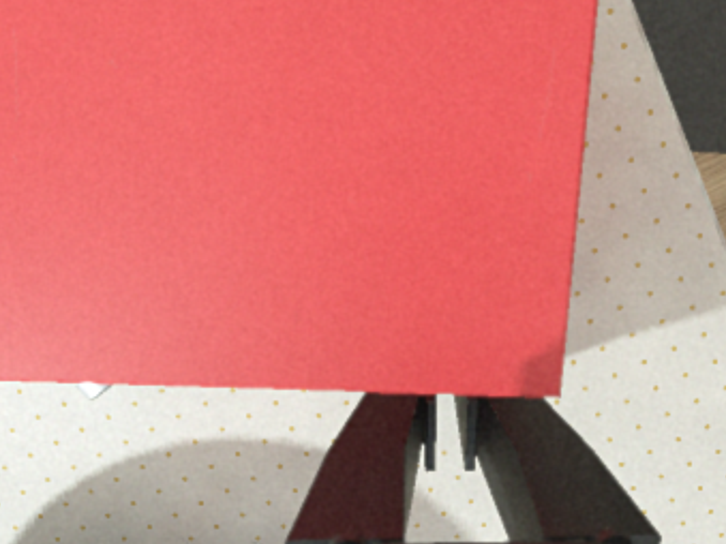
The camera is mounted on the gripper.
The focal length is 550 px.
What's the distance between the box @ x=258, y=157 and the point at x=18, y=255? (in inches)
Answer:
1.5 inches.
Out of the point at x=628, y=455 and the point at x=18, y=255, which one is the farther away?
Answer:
The point at x=628, y=455.
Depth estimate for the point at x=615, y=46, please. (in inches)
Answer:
5.0 inches.
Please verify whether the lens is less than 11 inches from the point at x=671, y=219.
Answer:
Yes.
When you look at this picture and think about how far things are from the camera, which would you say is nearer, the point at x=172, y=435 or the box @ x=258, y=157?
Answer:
The box @ x=258, y=157.
